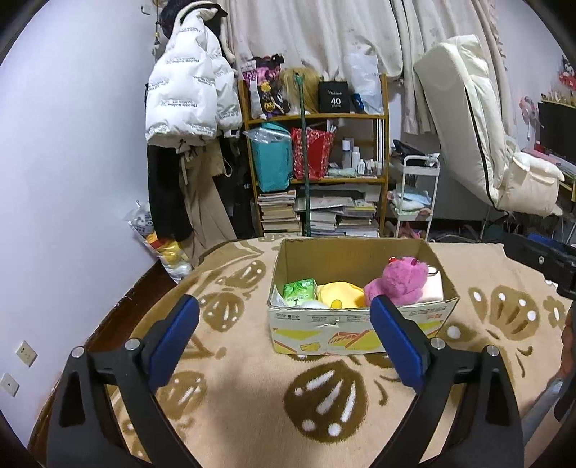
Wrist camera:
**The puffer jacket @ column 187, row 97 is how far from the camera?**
62.7 centimeters

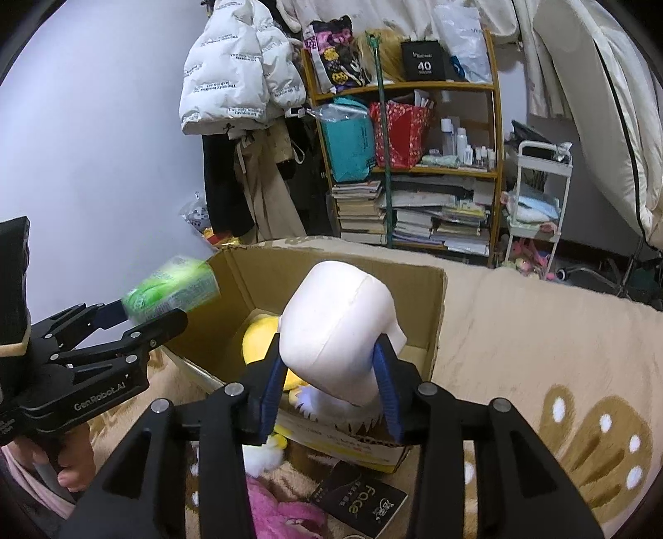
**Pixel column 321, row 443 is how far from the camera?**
14.6 centimeters

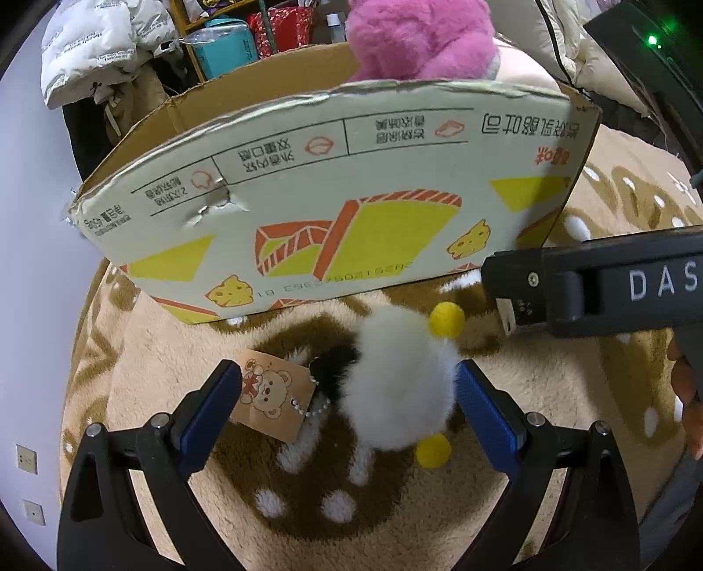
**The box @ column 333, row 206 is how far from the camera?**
9.6 centimeters

